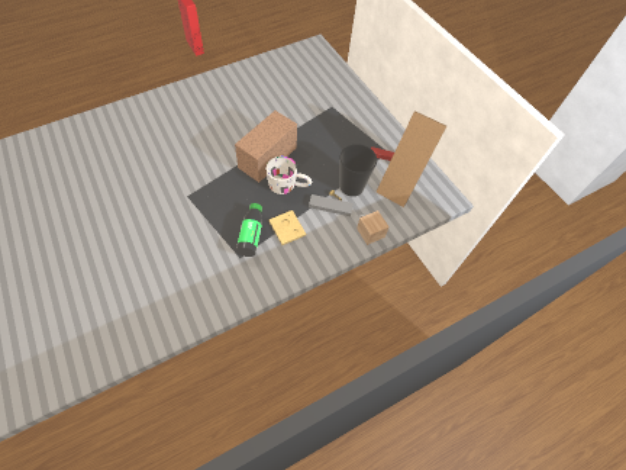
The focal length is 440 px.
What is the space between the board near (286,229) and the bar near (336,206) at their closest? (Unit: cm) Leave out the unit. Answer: 4.2
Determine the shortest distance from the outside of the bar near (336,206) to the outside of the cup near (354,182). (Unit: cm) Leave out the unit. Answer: 2.7
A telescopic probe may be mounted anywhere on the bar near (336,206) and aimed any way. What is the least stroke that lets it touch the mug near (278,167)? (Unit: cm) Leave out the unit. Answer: 2.2
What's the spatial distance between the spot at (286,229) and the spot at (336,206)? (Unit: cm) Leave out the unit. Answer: 13.7
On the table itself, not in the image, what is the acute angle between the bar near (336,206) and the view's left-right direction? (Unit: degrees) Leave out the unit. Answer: 12
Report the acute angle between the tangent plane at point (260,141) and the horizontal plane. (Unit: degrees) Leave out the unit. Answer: 0
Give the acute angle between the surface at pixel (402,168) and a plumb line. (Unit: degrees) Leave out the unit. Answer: 27
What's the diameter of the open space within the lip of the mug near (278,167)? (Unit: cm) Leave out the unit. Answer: 6.7
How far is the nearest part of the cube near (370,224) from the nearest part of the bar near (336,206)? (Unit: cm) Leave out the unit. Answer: 3.5
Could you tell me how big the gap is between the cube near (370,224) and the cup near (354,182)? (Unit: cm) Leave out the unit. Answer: 7.5
